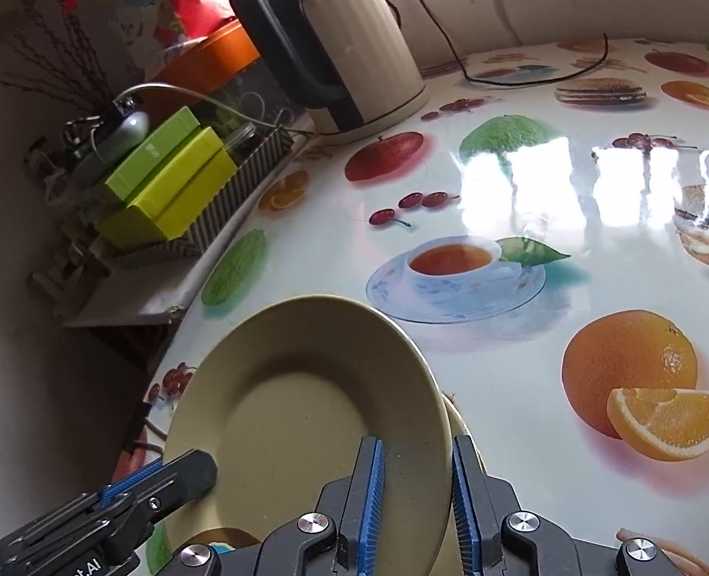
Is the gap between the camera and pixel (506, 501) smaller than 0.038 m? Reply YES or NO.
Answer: NO
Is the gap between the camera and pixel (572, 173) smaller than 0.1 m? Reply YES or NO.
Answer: NO
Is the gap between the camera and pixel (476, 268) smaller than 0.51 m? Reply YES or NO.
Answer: YES
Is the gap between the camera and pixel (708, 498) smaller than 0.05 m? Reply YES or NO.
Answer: NO
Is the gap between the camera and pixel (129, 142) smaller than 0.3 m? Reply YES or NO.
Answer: NO
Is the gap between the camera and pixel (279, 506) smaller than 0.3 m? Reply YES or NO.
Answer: YES
